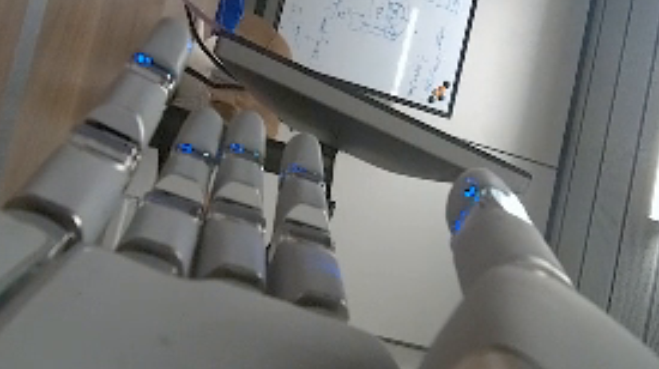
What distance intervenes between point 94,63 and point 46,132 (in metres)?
0.07

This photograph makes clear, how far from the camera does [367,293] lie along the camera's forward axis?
2.36 meters

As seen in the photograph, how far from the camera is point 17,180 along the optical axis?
0.28 m

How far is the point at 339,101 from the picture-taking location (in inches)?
21.60

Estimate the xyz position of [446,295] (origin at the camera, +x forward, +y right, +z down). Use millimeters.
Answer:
(2392, 527, 454)

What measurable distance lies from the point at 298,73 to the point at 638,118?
1.87m

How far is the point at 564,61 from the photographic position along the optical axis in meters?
2.29

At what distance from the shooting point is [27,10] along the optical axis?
9.43 inches

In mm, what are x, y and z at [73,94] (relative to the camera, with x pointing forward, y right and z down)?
(323, -155, -51)

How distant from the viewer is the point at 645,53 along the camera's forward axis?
1.95 m

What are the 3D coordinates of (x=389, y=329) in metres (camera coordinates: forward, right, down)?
(2.390, 0.268, 0.589)

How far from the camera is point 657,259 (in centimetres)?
181.9

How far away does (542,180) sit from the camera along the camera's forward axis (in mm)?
2390

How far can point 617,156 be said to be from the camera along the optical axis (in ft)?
6.76
